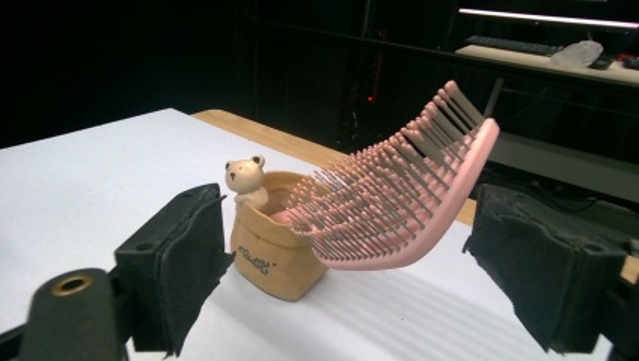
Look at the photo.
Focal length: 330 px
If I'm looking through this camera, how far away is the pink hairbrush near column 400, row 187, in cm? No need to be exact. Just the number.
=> 11
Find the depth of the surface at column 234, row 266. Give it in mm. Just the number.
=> 281
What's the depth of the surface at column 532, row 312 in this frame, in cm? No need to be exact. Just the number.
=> 7
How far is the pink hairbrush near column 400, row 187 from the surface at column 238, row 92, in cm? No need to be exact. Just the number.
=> 142
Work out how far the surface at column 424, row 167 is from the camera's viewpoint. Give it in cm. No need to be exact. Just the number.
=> 11
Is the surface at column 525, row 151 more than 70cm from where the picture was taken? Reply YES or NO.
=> YES.
